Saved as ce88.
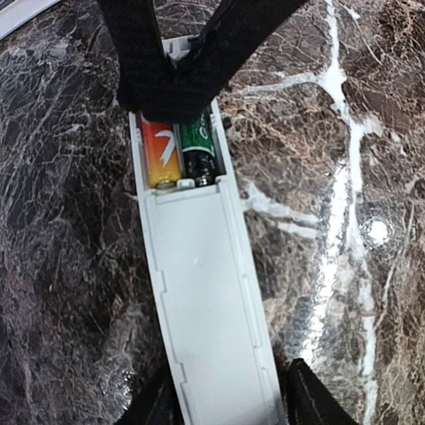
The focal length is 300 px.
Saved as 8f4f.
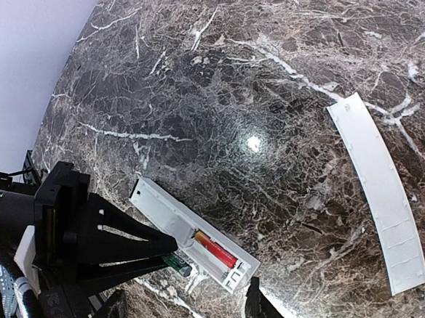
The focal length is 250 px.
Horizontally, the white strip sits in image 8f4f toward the right.
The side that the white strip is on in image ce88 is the left.
